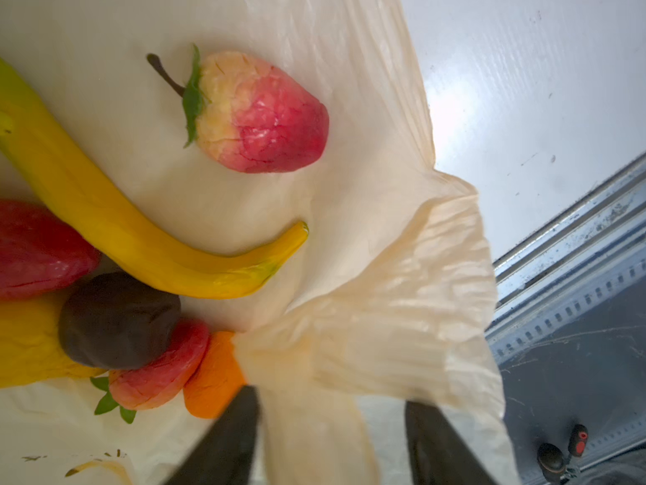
- the spot at (x=218, y=100) depth from viewpoint: 130mm.
- the spot at (x=169, y=389) depth from viewpoint: 210mm.
- sensor-to-spot at (x=127, y=337) distance: 181mm.
- the spot at (x=577, y=269) depth from viewpoint: 249mm.
- the spot at (x=265, y=48) depth: 150mm.
